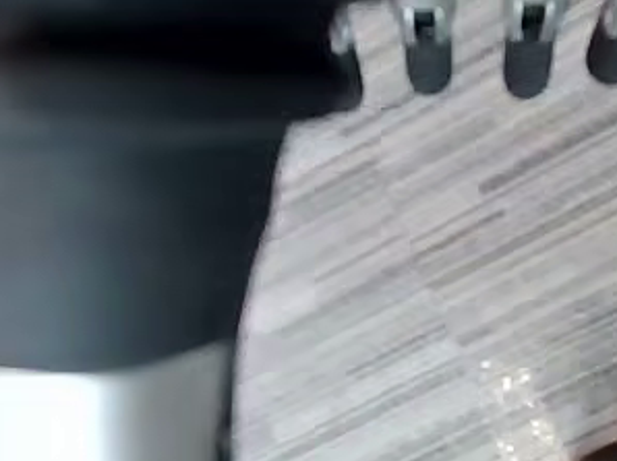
hey which is further back, pixel (36, 271) or pixel (377, 240)
[A] pixel (377, 240)
[B] pixel (36, 271)
Answer: A
Between pixel (365, 213) and pixel (158, 325), which is at greater depth?
[A] pixel (158, 325)
[B] pixel (365, 213)
Answer: B
Estimate depth: pixel (508, 278).
[A] 406 mm
[B] 592 mm
[C] 864 mm
[D] 278 mm
Answer: B
